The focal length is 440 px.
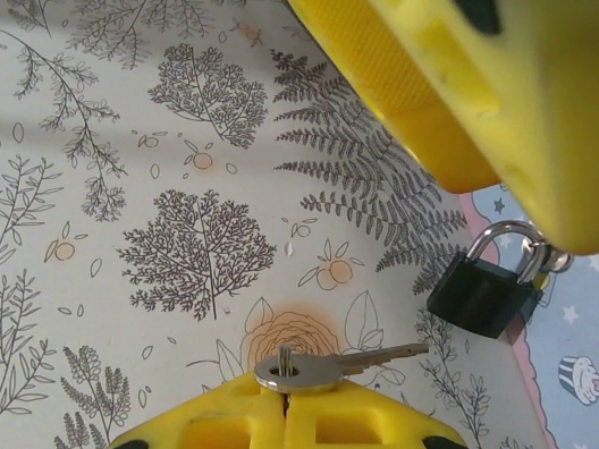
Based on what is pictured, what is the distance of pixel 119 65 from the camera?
0.223 metres

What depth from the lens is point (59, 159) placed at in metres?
0.190

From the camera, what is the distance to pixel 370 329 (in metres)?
0.186

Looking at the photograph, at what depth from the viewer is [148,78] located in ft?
0.732

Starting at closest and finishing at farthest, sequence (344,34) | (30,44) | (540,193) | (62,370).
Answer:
(540,193)
(344,34)
(62,370)
(30,44)

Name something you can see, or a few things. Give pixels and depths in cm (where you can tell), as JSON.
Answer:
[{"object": "small black padlock", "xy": [484, 290], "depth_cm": 18.0}, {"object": "silver key", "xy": [337, 367]}]

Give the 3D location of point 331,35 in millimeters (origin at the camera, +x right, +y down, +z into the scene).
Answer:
(6, -35, 83)

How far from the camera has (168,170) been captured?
200mm

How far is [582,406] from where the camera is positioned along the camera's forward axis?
16.4cm

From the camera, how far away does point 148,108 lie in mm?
214

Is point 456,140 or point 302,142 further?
point 302,142

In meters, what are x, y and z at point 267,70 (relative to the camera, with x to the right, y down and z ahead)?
(-0.018, -0.085, 0.245)

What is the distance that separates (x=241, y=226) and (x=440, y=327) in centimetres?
9.7

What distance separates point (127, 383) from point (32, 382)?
0.104 ft

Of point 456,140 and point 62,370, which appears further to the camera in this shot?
point 62,370

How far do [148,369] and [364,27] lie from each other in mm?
136

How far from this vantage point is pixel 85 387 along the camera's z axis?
5.94 inches

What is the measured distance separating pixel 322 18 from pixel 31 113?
0.569 feet
